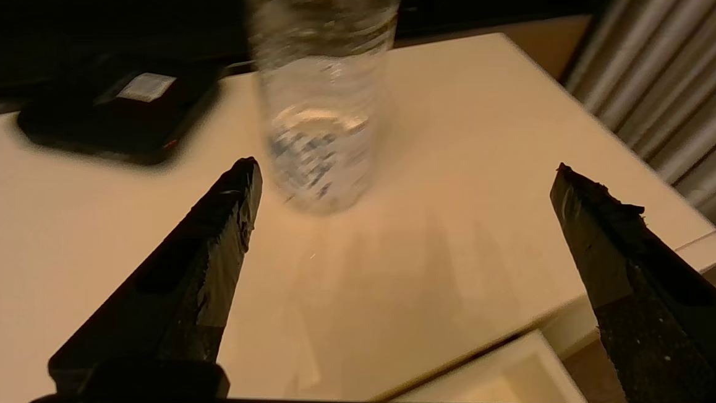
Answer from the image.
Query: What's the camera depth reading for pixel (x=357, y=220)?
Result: about 269 mm
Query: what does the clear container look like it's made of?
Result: It looks like clear plastic or glass.
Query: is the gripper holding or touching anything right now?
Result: No, nothing between the fingers.
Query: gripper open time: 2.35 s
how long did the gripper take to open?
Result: 2.35 s
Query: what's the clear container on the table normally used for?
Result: It's normally used for holding liquid such as drinking water.
